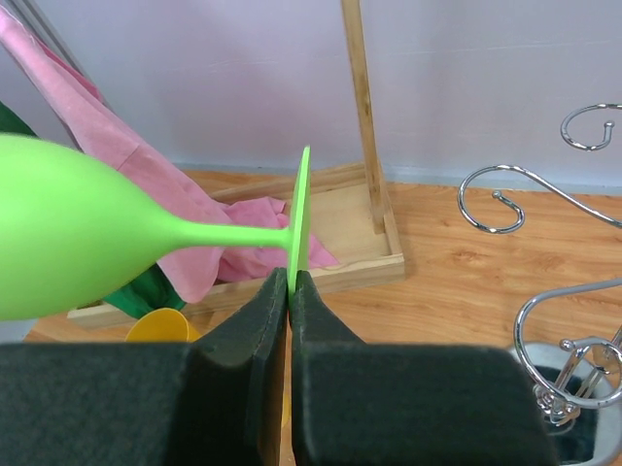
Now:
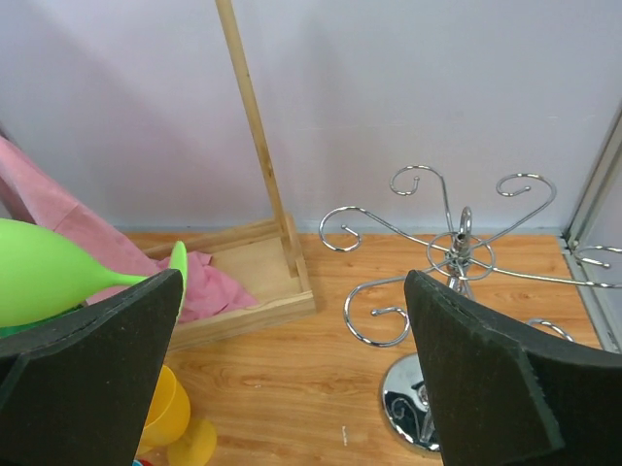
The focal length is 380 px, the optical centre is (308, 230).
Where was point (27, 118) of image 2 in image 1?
[92, 42]
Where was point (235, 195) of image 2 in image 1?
[314, 134]
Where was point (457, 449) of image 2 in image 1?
on the gripper
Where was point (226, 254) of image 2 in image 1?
hidden
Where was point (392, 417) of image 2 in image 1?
hidden
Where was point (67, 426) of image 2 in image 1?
on the gripper
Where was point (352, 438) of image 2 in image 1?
hidden
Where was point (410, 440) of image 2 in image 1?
hidden
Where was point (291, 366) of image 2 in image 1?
[373, 338]
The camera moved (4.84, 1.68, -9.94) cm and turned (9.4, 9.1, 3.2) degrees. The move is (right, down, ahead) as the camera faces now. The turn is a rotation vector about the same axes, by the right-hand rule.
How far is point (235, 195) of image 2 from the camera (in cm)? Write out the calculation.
In image 1: (314, 134)
Lens distortion: small
Corrected for the turn = (314, 134) rotated by (-9.4, -9.1, -3.2) degrees = (250, 199)
Parallax in x = 250 - 235 = 15 px
Pixels from centre = 250 - 308 = -58 px
Depth = (focal length * move right - pixels from centre * move ahead) / parallax = (380 * 4.84 - (-58) * (-9.94)) / 15 = (1839.2 - 576.52) / 15 = 1262.68 / 15 = 84.2 cm
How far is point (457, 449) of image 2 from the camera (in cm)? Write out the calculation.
In image 1: it moves with the camera, so can't triangulate
Depth by eye: about 10.0 cm
